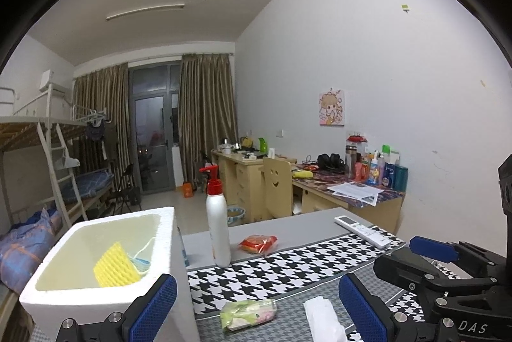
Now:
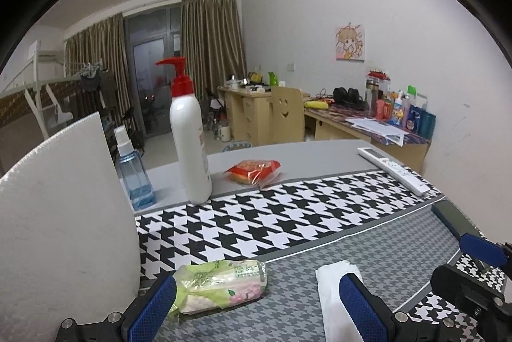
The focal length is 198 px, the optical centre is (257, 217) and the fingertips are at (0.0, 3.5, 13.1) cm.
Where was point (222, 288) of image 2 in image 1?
[252, 313]
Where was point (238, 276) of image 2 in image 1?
[261, 306]
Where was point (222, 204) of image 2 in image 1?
[240, 267]
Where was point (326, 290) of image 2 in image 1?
[311, 313]
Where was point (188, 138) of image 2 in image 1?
[220, 224]
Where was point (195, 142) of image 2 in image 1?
[224, 226]
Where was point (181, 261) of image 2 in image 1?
[219, 302]
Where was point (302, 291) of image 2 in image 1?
[296, 315]
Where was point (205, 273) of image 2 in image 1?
[243, 305]
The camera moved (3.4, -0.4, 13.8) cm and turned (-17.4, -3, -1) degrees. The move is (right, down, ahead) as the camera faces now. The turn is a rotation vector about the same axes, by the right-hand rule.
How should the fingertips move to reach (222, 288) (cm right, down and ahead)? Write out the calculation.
Match in image 1: (252, 313)
Lens distortion: too large to triangulate
Depth by eye ≈ 14.7 cm
Right of the camera ≈ -2.8 cm
Down from the camera ≈ 5.5 cm
From the fingertips = (right, down, depth) - fingertips = (-2.8, 5.5, 14.7) - (0.0, 3.5, 13.1) = (-2.8, 2.0, 1.6) cm
Is that point where the fingertips would close? no
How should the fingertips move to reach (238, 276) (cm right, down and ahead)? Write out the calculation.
Match in image 1: (261, 306)
Lens distortion: too large to triangulate
Depth by eye ≈ 15.1 cm
Right of the camera = (x - centre x) * depth / focal length = (238 - 257) * 15.1 / 198 = -1.4 cm
Down from the camera = (y - centre y) * depth / focal length = (276 - 217) * 15.1 / 198 = 4.5 cm
From the fingertips = (right, down, depth) - fingertips = (-1.4, 4.5, 15.1) - (0.0, 3.5, 13.1) = (-1.4, 1.0, 2.0) cm
Is that point where the fingertips would close? no
